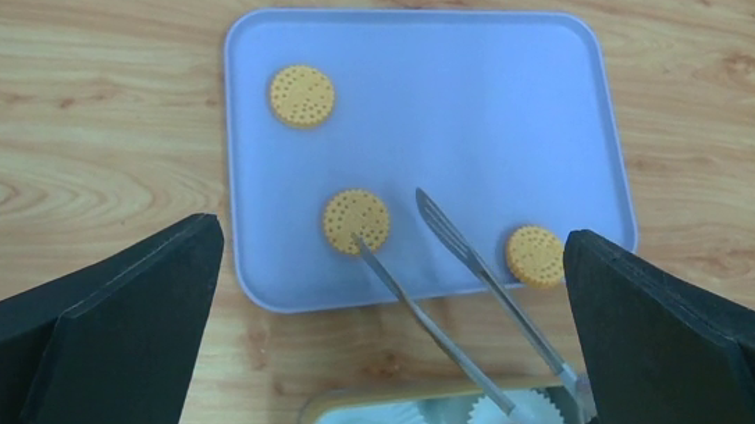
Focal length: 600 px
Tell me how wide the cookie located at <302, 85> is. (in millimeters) Approx. 47 millimeters.
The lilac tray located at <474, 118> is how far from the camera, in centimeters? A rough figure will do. Approx. 47 centimeters.
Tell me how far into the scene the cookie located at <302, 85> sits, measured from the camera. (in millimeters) Approx. 443 millimeters.
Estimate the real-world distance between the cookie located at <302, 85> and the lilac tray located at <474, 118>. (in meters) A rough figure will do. Approx. 0.14 meters.
